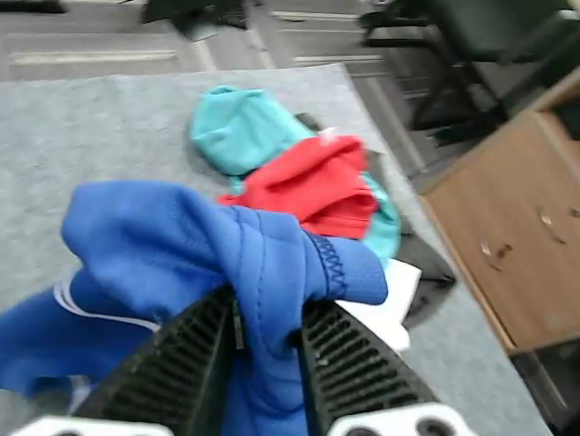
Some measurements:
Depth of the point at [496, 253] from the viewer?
1.18 m
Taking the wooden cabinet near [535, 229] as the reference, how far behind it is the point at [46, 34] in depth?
0.18 m
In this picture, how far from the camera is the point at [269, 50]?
1.58 m
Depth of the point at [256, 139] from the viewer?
0.49 m
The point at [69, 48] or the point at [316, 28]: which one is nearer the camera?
The point at [69, 48]
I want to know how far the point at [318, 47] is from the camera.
1.70 m
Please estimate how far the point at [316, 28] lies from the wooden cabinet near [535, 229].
1.12 m
